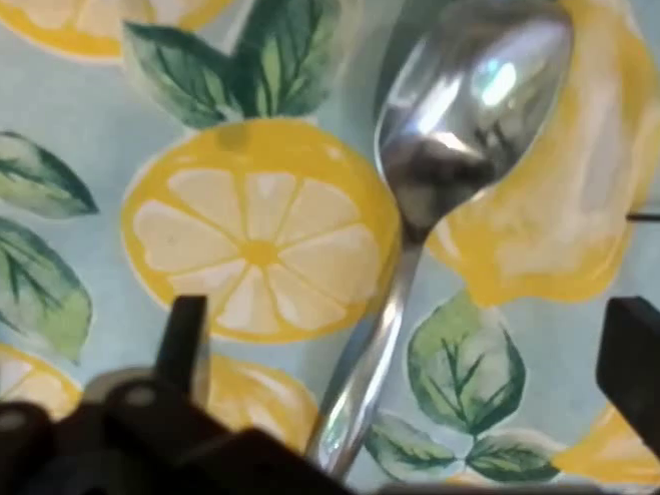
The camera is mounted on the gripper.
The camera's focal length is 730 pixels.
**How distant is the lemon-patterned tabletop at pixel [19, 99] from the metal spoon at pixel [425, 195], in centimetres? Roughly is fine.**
Straight line: 11 centimetres.

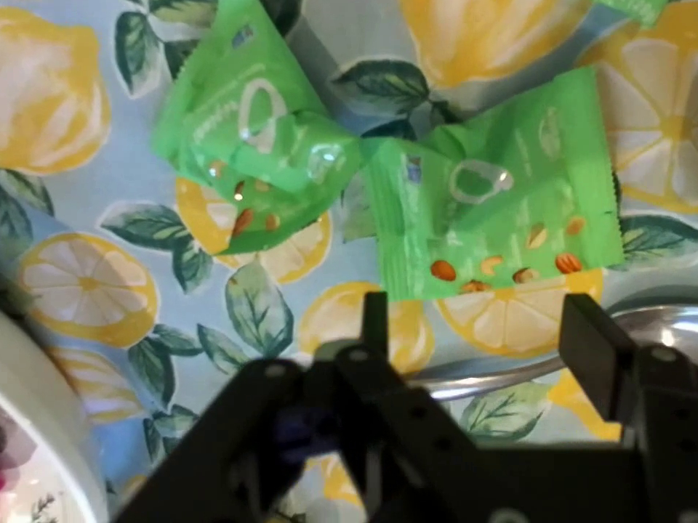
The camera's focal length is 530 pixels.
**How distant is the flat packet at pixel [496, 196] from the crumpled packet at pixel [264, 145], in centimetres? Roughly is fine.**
Straight line: 9 centimetres.

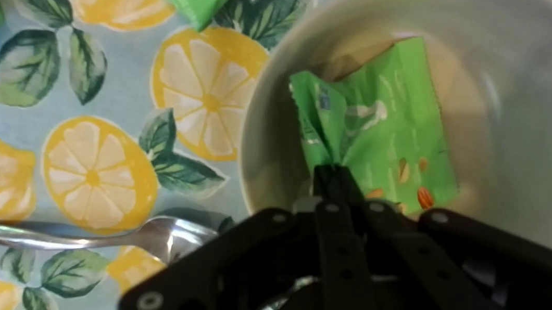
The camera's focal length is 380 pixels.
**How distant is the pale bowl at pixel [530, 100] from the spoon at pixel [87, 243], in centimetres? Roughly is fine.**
Straight line: 27 centimetres.

